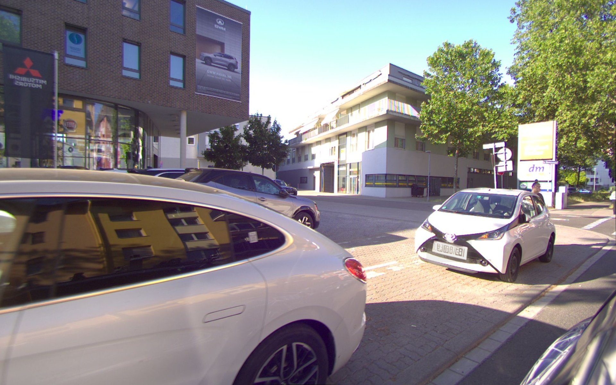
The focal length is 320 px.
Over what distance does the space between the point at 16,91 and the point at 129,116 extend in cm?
1094

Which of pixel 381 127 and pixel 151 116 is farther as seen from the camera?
pixel 381 127

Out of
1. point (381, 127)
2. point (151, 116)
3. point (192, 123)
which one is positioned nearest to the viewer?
point (151, 116)

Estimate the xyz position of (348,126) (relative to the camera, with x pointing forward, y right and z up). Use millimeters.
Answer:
(39066, 5512, 7337)

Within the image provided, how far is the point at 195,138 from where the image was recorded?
161 feet

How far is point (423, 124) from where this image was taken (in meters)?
30.1

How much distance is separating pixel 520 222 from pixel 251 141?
2383cm

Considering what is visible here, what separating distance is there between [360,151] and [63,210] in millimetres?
38236

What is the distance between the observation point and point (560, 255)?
7172mm

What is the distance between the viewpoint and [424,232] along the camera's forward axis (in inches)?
229

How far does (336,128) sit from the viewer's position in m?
40.9

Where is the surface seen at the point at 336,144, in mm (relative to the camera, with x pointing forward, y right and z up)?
(45056, 4565, 6091)

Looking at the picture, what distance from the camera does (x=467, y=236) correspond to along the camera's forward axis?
5.24m

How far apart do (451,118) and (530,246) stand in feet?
87.5

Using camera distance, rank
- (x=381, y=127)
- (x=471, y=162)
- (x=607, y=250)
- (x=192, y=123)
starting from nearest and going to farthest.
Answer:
(x=607, y=250), (x=192, y=123), (x=381, y=127), (x=471, y=162)

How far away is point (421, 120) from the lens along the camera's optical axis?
34.3 metres

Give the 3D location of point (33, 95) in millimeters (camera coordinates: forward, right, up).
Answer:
(11926, -10114, 3362)

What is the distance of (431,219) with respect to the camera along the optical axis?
587 centimetres

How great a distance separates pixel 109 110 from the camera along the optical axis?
20.2m

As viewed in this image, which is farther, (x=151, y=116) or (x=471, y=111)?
(x=471, y=111)

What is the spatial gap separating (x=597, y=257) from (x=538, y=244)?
2.75 m

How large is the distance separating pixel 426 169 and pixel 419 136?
880 cm

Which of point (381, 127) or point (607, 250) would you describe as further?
point (381, 127)
